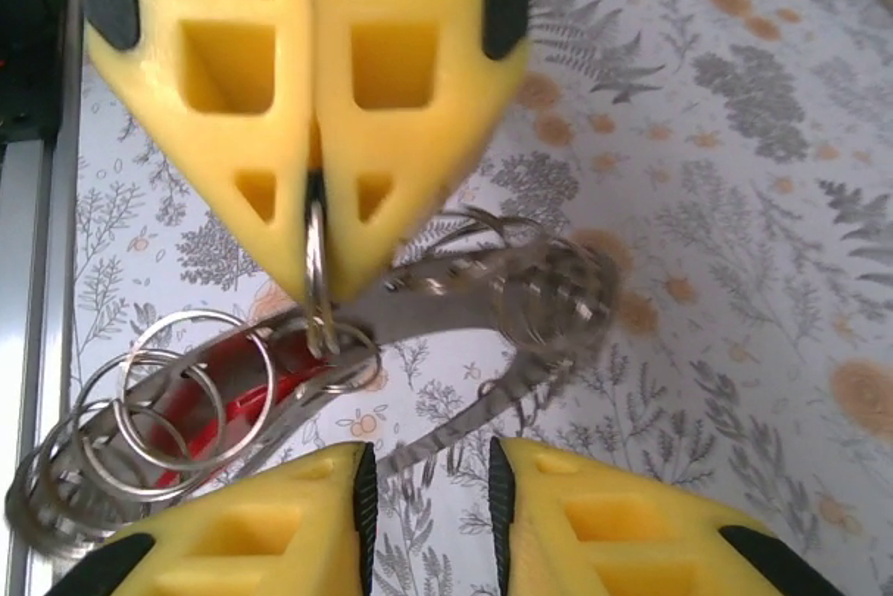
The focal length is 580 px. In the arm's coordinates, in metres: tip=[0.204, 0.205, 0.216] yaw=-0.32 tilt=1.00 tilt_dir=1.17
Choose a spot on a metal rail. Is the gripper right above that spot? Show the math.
Metal rail: pixel (12, 190)
Going straight down, the gripper lands at: (378, 556)
Offset right in the image ≈ -0.231 m
Offset up in the image ≈ 0.202 m
Image right, in the arm's axes = (cos(yaw), sin(yaw)) = (cos(-0.32), sin(-0.32)) = (0.949, -0.315)
Image up, in the arm's axes = (-sin(yaw), cos(yaw)) = (0.315, 0.949)
Move = offset right × image right + offset up × image up = -0.231 × (0.949, -0.315) + 0.202 × (0.315, 0.949) = (-0.156, 0.264) m
Target = tip + move = (0.204, 0.205) + (-0.156, 0.264) = (0.048, 0.469) m
Distance to move = √((-0.156)² + 0.264²) = 0.307 m
Lined up (within 0.02 m)? 0.307 ≥ 0.02, so no
